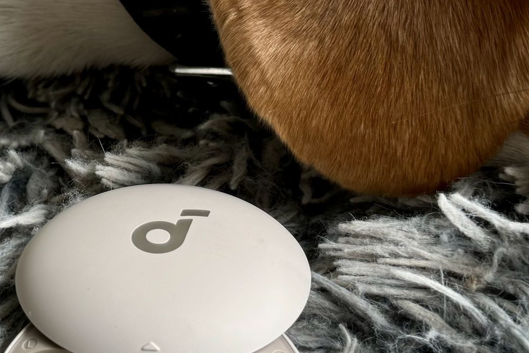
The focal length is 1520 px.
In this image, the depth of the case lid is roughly 283 millimetres.
